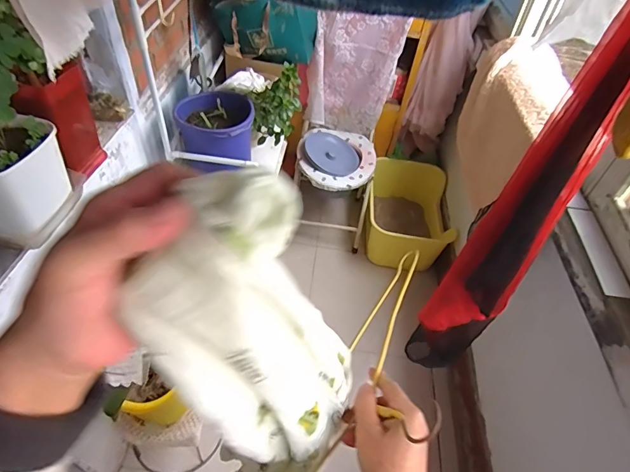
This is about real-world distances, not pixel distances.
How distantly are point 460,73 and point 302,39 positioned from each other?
29.13 inches

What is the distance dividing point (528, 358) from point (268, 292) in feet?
3.927

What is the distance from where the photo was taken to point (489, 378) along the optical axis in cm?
133.6

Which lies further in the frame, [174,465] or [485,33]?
[485,33]

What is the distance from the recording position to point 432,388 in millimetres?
1543

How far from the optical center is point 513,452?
3.868 ft

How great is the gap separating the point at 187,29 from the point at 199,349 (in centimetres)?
139.2

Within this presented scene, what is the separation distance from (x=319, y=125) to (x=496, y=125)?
0.818 m

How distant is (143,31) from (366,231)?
1.264 m

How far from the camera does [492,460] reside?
1.243 m

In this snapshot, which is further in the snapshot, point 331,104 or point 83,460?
point 331,104

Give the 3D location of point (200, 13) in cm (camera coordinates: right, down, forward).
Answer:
(-44.5, -86.6, 157.3)

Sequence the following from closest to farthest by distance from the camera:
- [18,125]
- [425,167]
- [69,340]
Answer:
[69,340], [18,125], [425,167]

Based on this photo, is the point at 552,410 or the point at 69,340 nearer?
the point at 69,340

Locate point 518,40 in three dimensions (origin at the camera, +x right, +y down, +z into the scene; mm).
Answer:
(701, -674, 1396)

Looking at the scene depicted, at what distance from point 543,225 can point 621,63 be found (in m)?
0.190

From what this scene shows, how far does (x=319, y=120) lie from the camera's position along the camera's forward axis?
1.918 m

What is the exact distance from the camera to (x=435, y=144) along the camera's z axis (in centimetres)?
226.9

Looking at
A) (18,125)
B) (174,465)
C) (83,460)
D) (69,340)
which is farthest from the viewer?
(174,465)

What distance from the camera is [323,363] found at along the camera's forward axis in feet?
1.081

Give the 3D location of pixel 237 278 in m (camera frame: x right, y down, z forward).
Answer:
(-0.037, 0.021, 0.196)

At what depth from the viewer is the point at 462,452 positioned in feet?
4.630

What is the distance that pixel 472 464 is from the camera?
136.0cm
